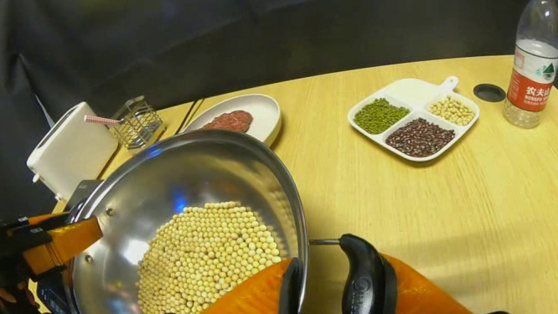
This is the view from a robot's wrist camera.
Compute the norm of the vector from the spot at (283, 142) to the spot at (380, 143). Measure in mm. Return JSON.
Answer:
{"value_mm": 158}
Give the pixel coordinates of a pot. Return JSON.
Answer:
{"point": [190, 190]}
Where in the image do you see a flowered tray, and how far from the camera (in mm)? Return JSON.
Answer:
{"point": null, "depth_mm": null}
Between the spot at (294, 89) and the spot at (365, 270), which is nearer the lens? Return JSON.
Answer:
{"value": "spot at (365, 270)"}
